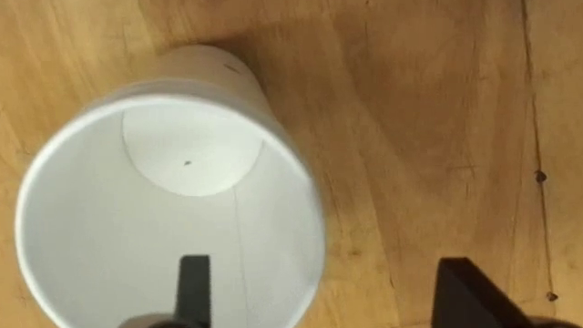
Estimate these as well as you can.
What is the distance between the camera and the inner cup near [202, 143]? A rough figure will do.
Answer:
29 centimeters.
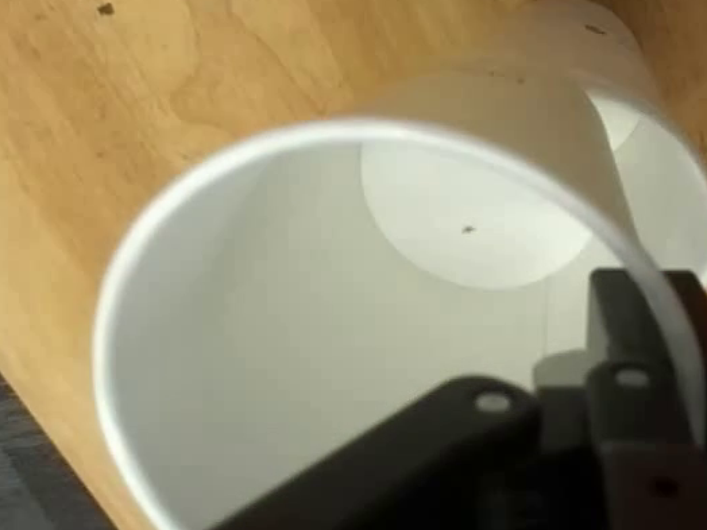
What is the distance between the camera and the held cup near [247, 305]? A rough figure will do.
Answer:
20 centimeters.
